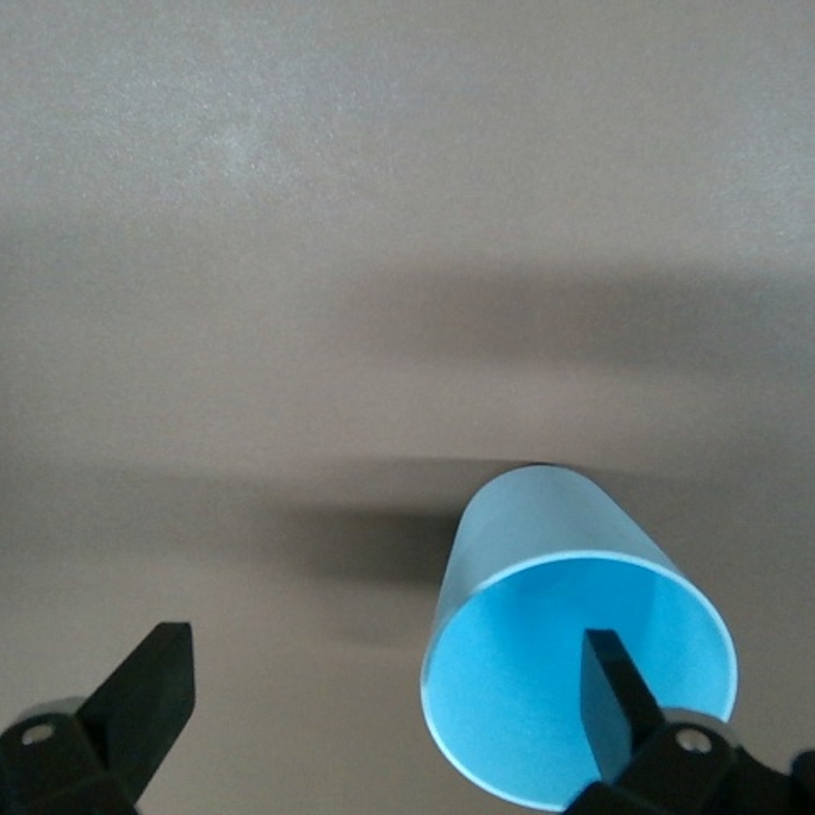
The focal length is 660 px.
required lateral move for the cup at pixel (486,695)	Right
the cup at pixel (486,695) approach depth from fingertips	2.8 centimetres
